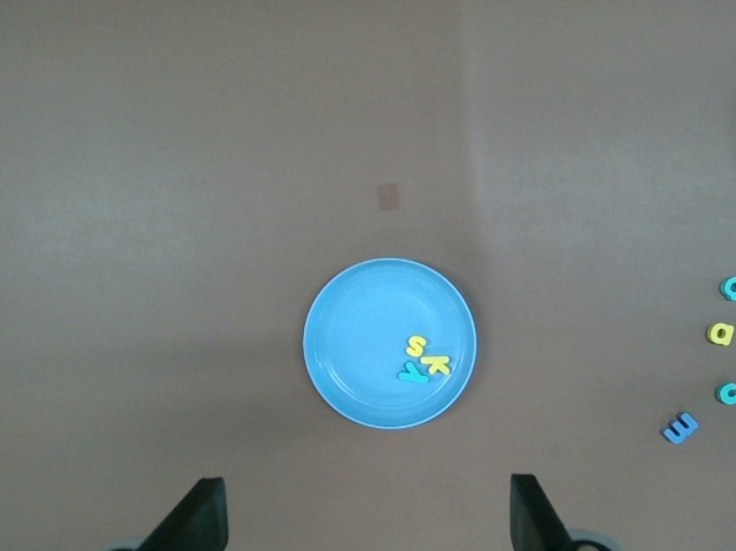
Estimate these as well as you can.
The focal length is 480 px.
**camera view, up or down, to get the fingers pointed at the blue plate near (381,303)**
up

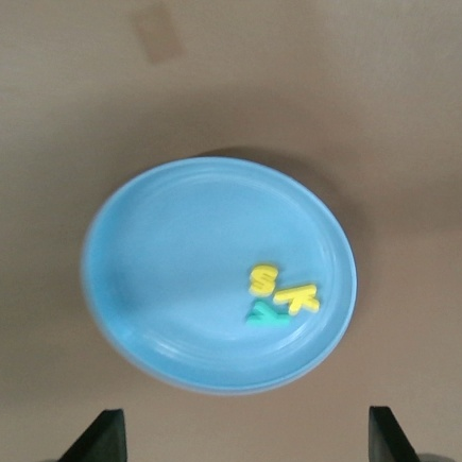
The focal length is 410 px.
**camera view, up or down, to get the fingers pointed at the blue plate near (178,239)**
up

